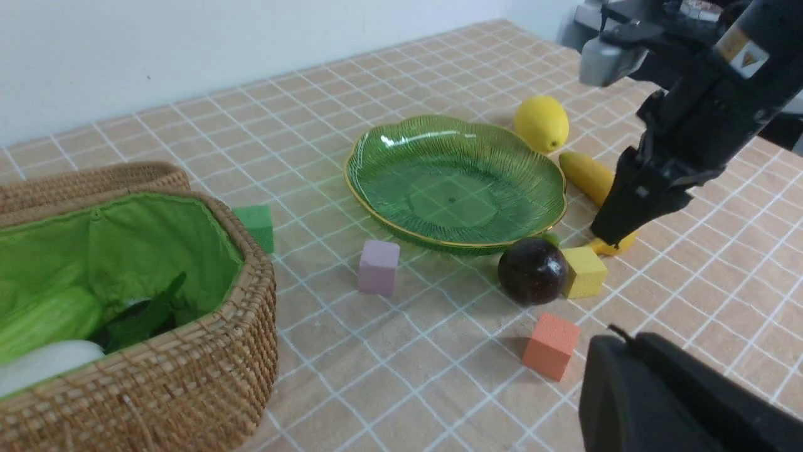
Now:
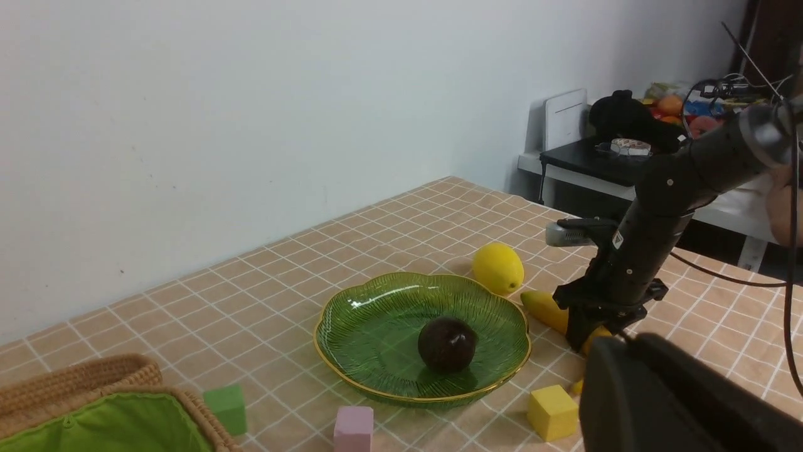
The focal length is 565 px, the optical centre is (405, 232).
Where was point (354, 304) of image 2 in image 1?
[387, 142]
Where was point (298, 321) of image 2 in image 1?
[328, 153]
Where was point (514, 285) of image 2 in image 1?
[556, 144]
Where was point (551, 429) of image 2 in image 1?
[575, 287]
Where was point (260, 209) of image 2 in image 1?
[295, 29]
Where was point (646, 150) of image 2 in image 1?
[717, 16]
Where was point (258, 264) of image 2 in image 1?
[289, 90]
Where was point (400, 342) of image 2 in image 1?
[431, 186]
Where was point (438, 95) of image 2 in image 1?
out of view
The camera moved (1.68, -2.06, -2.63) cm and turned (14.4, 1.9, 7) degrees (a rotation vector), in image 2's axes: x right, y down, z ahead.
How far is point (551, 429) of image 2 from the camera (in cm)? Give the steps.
Match in image 1: (575, 287)
Lens distortion: small
Corrected for the turn = (575, 287) rotated by (-14.4, -1.9, -7) degrees = (578, 414)
Shift in x = 578 - 551 = 27 px
Pixels from centre = 578 - 405 = 173 px
Depth = (focal length * move right - pixels from centre * move ahead) / shift = (565 * 1.68 - 173 * (-2.63)) / 27 = (949.2 - (-454.99)) / 27 = 1404.19 / 27 = 52.0 cm
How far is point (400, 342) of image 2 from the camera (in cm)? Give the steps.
Match in image 1: (431, 186)
Lens distortion: small
Corrected for the turn = (431, 186) rotated by (-14.4, -1.9, -7) degrees = (415, 327)
Shift in x = 415 - 400 = 15 px
Pixels from centre = 415 - 405 = 10 px
Depth = (focal length * move right - pixels from centre * move ahead) / shift = (565 * 1.68 - 10 * (-2.63)) / 15 = (949.2 - (-26.3)) / 15 = 975.5 / 15 = 65.0 cm
